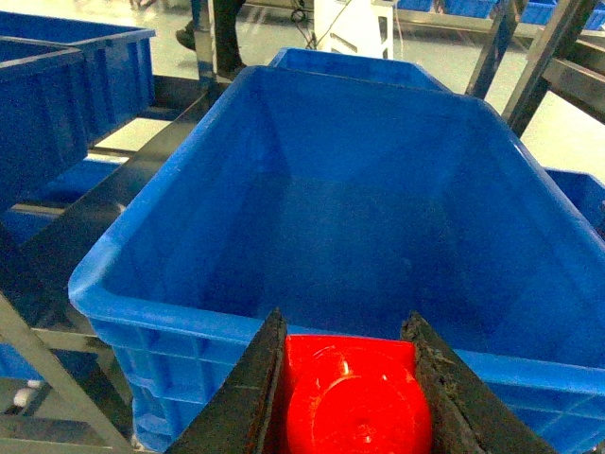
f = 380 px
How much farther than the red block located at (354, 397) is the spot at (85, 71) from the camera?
About 57.6 cm further away.
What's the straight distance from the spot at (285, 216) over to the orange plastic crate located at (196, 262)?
I can't answer that: there isn't an orange plastic crate in the photo.
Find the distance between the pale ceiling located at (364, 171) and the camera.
I can't see the pale ceiling here.
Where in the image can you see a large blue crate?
(359, 199)
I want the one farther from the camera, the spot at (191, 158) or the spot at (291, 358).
Farther: the spot at (191, 158)
